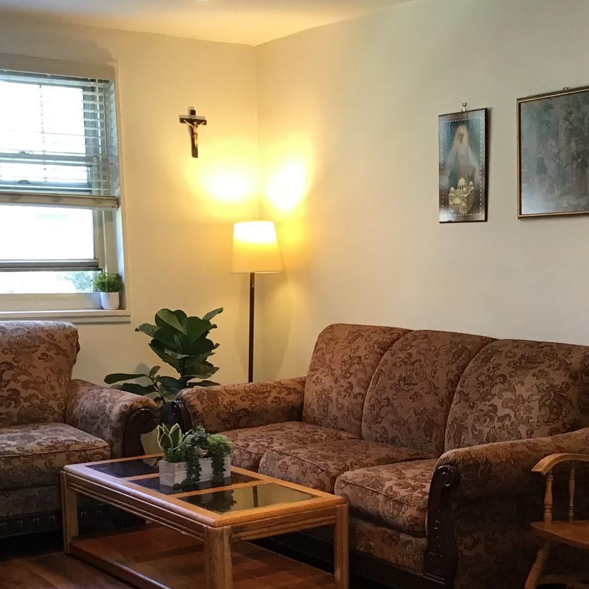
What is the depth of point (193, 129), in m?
5.981
